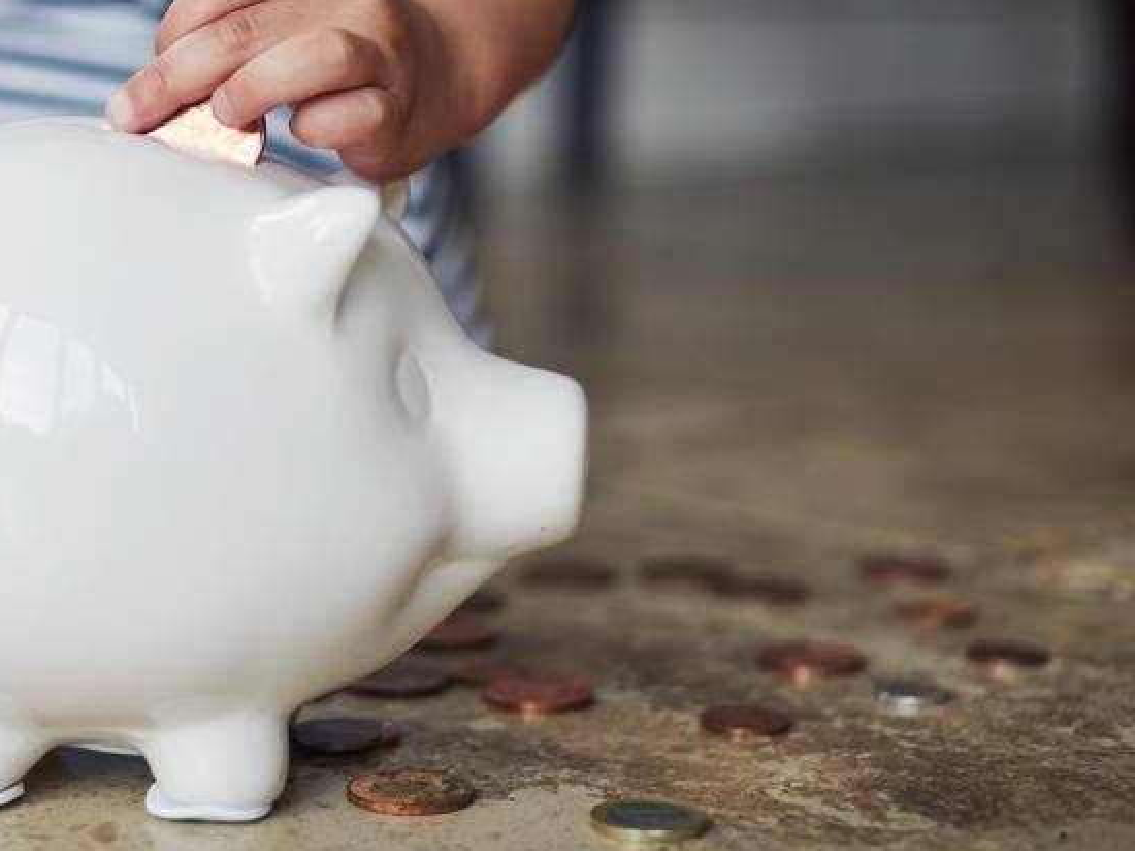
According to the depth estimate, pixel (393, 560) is 0.587m from the camera.
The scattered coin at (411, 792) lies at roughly 0.620m from the camera.
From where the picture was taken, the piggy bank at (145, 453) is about 0.572m away.
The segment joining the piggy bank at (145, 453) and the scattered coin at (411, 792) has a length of 0.094m.
